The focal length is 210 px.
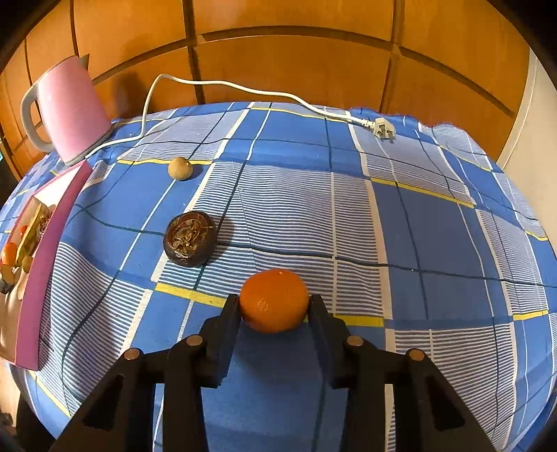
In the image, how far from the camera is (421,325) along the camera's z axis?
119 millimetres

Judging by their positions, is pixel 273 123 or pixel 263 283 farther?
pixel 273 123

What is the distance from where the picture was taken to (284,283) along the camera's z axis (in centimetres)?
11.1

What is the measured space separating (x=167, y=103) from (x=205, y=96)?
3.85 inches

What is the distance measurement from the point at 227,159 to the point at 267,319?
19.2cm

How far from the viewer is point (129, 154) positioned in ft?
0.84

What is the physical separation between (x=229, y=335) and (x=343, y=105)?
43.3 cm

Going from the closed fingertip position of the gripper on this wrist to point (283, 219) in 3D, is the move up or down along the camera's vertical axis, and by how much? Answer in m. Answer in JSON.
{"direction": "up", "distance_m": 0.056}

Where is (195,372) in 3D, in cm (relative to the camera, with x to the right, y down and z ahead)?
(-2.8, 4.7, 6.3)

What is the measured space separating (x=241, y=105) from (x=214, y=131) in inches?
4.02

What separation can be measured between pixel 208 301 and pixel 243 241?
0.05 m

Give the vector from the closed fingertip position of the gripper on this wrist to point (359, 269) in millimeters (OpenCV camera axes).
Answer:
(62, -17, 20)

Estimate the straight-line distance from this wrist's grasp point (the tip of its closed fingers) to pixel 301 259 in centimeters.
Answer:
4.0

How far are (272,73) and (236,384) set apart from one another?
457 millimetres

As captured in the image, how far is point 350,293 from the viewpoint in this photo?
0.14 metres

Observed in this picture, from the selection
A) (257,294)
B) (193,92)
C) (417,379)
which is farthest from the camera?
(193,92)

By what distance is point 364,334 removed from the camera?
119 mm

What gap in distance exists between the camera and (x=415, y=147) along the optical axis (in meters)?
0.26

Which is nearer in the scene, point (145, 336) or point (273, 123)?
point (145, 336)

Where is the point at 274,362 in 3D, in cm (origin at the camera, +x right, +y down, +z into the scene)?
(0.0, 7.0, 11.2)

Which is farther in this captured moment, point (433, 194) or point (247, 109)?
point (247, 109)

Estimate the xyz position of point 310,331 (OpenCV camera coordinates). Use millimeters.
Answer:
(22, 54, 123)

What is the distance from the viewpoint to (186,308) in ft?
0.43

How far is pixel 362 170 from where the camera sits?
21.7cm

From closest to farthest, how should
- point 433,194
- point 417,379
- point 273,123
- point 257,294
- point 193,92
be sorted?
point 417,379, point 257,294, point 433,194, point 273,123, point 193,92

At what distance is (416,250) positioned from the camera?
0.514 feet

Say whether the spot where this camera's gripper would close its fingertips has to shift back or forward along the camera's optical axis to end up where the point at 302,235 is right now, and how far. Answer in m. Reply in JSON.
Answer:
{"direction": "forward", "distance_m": 0.038}
